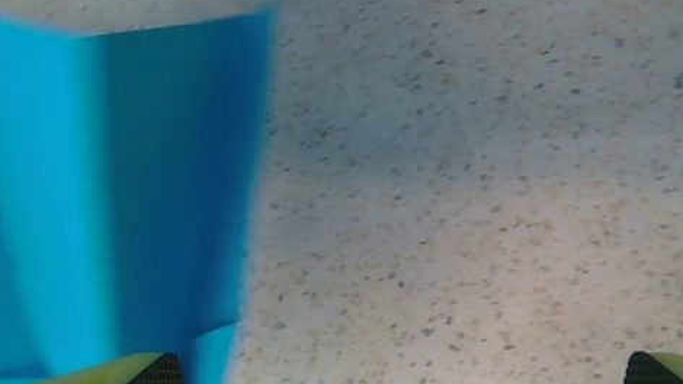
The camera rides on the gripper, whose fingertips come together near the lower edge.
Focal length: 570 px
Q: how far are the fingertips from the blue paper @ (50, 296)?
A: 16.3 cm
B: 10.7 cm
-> B
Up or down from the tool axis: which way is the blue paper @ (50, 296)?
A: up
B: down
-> B
